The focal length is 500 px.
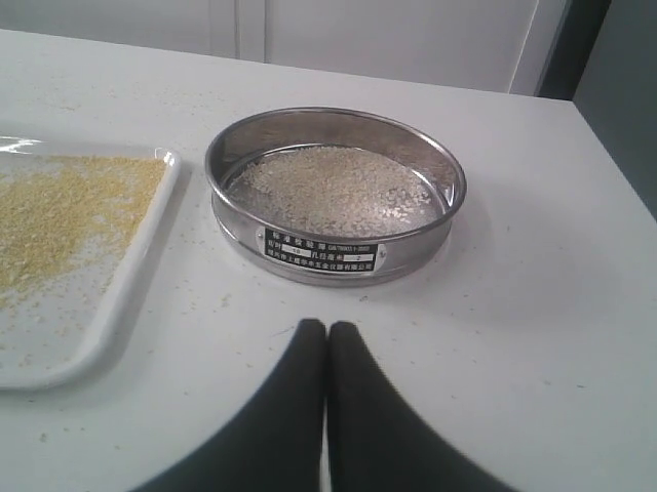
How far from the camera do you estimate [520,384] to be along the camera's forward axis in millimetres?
300

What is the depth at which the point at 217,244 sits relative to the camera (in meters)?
0.377

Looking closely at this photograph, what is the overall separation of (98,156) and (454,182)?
0.316 m

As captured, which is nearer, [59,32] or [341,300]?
[341,300]

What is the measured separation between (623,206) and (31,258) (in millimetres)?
490

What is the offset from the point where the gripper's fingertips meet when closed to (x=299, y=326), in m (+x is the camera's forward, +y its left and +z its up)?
(0.198, 0.017, -0.032)

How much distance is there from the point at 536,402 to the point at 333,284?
0.142 metres

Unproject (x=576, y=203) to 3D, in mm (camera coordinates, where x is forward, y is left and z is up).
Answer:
(467, -228, 20)

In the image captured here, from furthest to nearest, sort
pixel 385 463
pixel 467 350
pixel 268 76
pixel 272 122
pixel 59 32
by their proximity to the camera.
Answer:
1. pixel 59 32
2. pixel 268 76
3. pixel 272 122
4. pixel 467 350
5. pixel 385 463

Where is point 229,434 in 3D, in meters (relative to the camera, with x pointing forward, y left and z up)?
(0.074, 0.014, -0.031)

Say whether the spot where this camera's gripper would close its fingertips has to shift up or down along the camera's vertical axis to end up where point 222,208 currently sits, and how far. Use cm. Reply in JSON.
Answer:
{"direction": "up", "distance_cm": 4.4}

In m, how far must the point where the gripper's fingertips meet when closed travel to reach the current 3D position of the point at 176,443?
0.172

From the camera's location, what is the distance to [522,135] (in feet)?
1.876

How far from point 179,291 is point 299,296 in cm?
8.0

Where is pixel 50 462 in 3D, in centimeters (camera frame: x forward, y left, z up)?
(24.3, 13.2, -11.4)

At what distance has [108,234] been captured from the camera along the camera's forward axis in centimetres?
37.3

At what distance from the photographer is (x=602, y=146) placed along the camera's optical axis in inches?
22.46

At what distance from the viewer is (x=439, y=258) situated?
388 millimetres

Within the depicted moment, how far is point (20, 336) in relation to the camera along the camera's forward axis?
0.975 ft

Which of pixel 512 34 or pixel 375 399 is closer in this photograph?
pixel 375 399

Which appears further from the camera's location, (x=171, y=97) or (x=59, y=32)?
(x=59, y=32)

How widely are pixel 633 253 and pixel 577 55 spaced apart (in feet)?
1.570

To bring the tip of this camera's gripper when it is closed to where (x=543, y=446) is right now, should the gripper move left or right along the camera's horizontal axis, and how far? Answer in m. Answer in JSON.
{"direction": "right", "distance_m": 0.115}

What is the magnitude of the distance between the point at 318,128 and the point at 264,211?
12.8cm

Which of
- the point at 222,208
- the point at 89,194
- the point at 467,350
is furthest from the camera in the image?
the point at 89,194

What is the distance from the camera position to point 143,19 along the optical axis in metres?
0.847

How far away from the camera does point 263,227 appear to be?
33.1 centimetres
